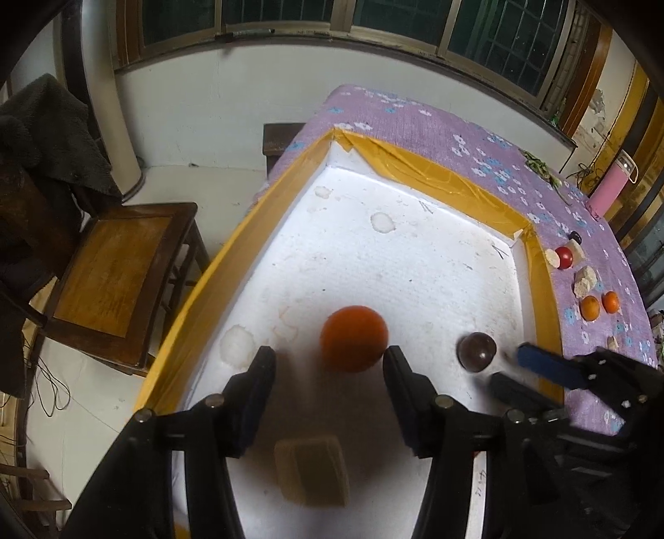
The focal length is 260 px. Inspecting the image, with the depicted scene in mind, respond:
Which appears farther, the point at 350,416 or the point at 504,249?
the point at 504,249

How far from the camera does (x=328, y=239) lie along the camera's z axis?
7.18 inches

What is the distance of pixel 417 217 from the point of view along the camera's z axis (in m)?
0.215

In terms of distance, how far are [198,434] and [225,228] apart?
4.030 feet

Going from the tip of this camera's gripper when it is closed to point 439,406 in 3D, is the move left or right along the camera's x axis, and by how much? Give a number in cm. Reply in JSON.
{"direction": "right", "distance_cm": 3.7}

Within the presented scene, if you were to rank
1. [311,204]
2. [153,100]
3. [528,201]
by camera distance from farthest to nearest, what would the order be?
[153,100]
[528,201]
[311,204]

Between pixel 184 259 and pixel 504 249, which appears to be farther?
pixel 184 259

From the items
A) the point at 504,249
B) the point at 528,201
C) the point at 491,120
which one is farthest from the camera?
the point at 491,120

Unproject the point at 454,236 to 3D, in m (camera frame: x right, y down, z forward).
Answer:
(0.117, -0.046, 0.213)

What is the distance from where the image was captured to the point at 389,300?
0.165 m

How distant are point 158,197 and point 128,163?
36.6 cm

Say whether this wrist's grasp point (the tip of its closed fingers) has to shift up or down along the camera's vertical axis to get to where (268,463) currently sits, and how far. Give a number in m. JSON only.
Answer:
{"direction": "down", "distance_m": 0.055}

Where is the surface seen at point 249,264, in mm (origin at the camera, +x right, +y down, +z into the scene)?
(-47, -12, 147)

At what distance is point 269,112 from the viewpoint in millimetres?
1068

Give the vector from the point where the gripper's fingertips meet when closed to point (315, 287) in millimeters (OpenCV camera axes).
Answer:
(-7, -33, 29)

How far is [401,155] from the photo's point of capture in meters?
0.206

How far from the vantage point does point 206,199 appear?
1.245 meters

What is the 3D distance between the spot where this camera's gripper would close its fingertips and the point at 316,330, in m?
0.019

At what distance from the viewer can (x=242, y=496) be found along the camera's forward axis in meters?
0.090

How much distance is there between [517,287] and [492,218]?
0.074 metres

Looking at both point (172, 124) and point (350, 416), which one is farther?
point (172, 124)

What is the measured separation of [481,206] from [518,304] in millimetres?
102

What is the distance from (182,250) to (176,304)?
197 mm

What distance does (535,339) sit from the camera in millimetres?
154

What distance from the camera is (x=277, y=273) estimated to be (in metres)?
0.160

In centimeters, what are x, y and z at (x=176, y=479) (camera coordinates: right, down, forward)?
(-7.8, 10.0, 8.5)
